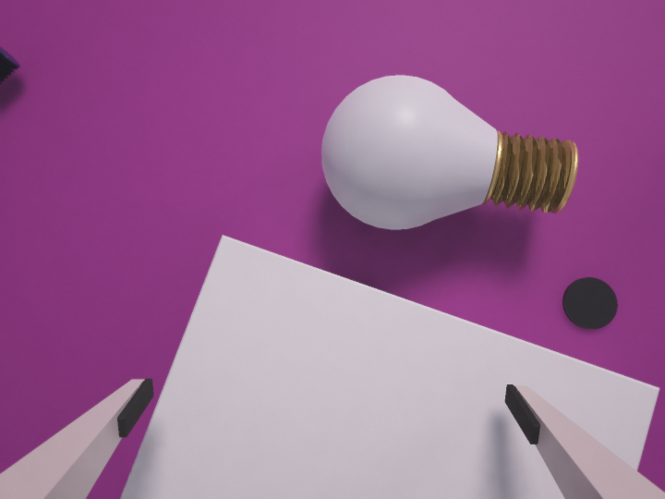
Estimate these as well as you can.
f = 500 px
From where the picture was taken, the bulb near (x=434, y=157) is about 15.3 cm away.
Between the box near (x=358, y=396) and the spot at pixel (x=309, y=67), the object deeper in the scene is the spot at pixel (x=309, y=67).
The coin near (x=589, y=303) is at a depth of 18.9 cm.
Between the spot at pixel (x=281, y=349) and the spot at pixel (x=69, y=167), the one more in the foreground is the spot at pixel (x=281, y=349).
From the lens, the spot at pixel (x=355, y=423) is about 16.4 cm away.
